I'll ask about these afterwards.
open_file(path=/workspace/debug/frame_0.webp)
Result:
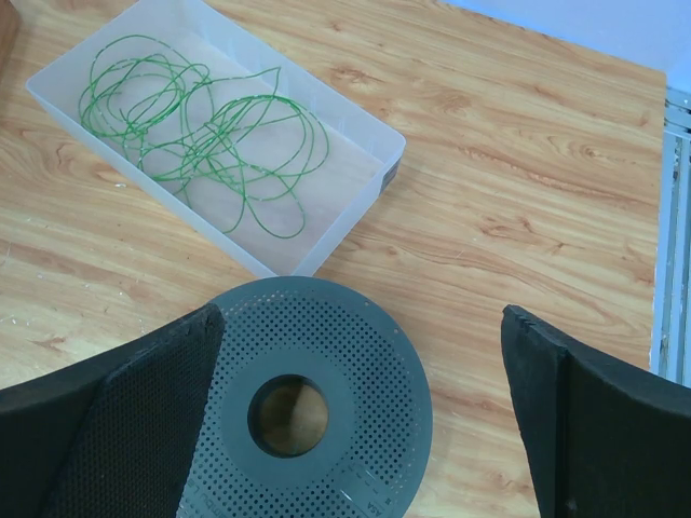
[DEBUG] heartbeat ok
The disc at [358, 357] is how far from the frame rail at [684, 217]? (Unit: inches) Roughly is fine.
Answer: ~17 inches
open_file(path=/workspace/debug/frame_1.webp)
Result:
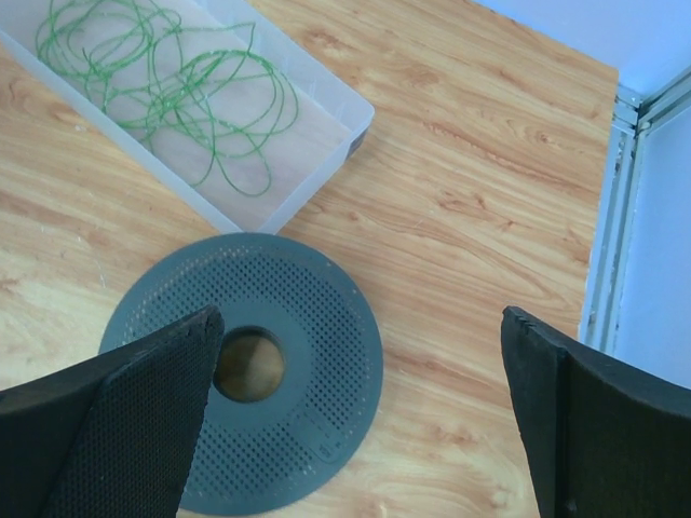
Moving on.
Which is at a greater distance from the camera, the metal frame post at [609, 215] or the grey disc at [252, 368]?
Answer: The metal frame post
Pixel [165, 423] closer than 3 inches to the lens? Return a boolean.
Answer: False
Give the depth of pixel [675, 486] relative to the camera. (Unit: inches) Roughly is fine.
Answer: ~2 inches
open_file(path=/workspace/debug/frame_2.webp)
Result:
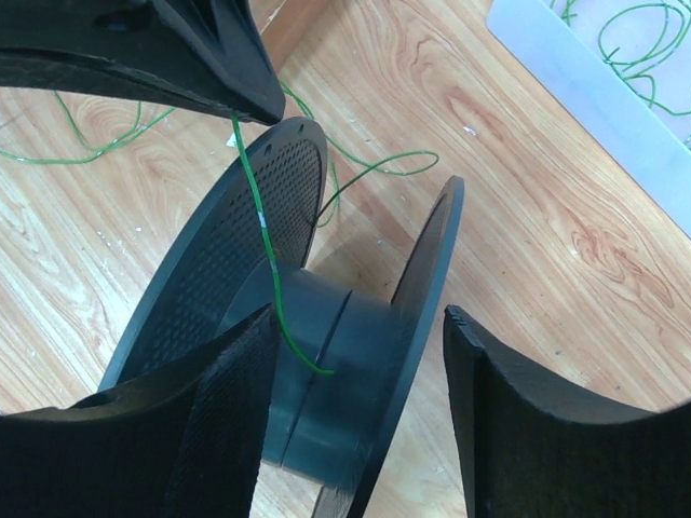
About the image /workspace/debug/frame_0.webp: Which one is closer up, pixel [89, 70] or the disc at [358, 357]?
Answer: The disc at [358, 357]
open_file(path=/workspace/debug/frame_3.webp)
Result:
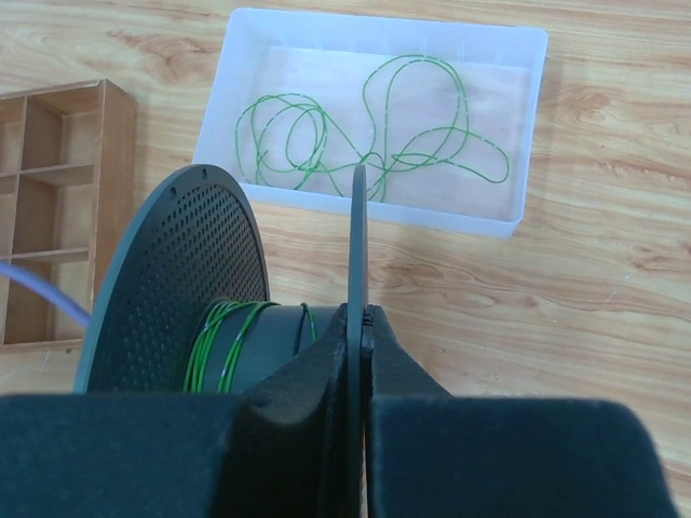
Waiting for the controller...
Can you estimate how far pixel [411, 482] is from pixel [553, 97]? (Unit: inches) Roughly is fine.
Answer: ~18 inches
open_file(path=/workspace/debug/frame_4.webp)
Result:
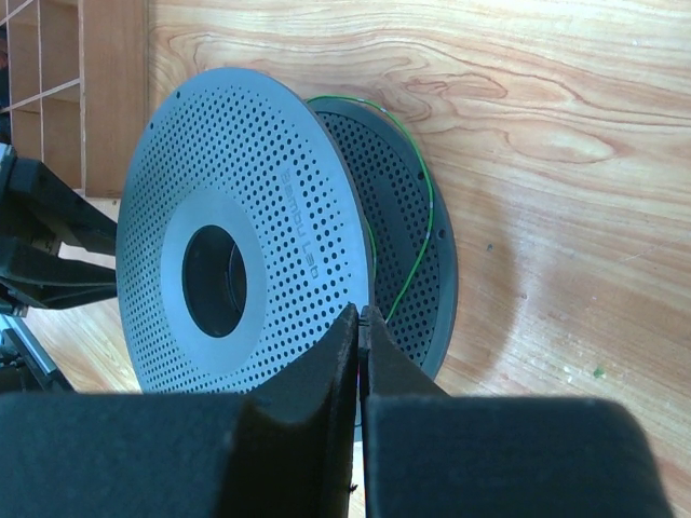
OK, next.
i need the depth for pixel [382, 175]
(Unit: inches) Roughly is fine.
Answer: ~9 inches
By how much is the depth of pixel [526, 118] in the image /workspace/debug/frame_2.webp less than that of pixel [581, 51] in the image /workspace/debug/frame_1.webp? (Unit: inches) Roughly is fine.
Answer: 10 inches
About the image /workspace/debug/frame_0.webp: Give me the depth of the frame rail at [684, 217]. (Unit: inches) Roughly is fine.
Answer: ~20 inches
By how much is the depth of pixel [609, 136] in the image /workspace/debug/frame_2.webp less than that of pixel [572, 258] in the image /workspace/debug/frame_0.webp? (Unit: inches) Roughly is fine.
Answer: 6 inches
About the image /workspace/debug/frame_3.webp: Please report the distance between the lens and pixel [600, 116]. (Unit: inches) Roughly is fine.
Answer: ~16 inches
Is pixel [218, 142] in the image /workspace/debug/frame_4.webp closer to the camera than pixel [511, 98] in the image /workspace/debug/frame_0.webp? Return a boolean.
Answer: True
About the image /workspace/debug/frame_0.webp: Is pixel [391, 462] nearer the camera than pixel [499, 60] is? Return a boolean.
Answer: True
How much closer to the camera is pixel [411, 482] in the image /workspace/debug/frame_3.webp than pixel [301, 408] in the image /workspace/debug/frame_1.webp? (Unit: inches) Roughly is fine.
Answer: 12 inches
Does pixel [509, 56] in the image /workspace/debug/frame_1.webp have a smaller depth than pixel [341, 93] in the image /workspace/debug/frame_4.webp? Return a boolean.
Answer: False
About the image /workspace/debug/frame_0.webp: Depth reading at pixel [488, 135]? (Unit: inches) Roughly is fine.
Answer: ~19 inches
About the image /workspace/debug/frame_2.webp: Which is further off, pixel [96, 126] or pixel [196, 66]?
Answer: Pixel [96, 126]
